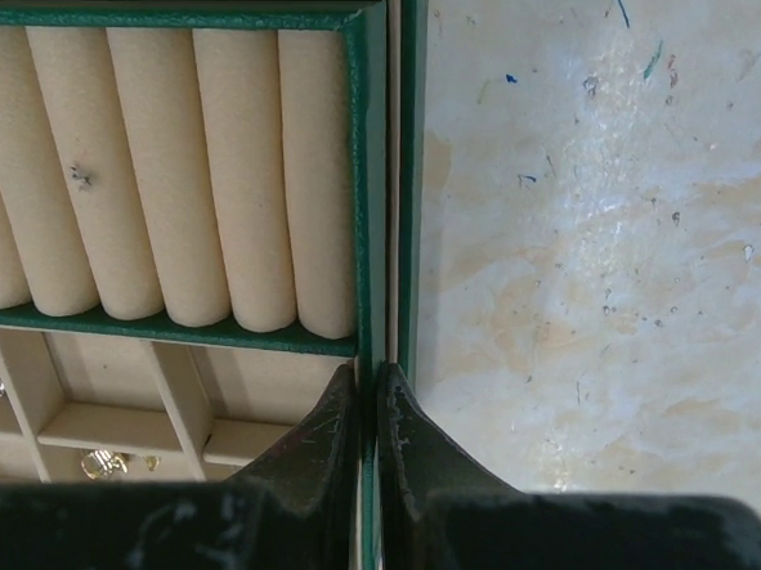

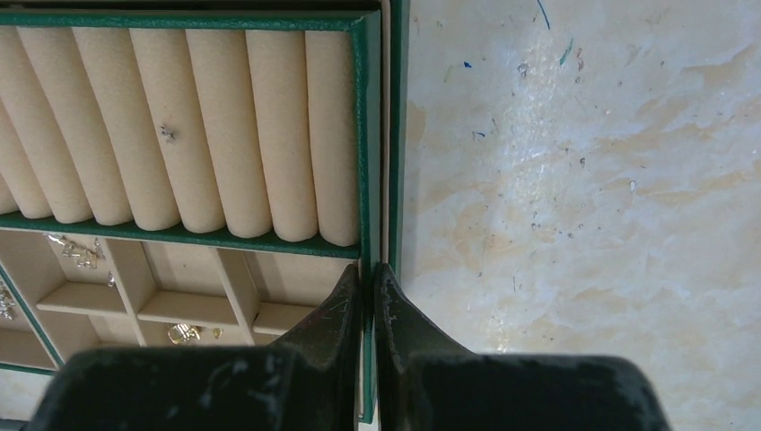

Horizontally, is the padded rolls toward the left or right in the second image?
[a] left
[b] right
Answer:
a
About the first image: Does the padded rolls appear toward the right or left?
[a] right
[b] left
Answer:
b
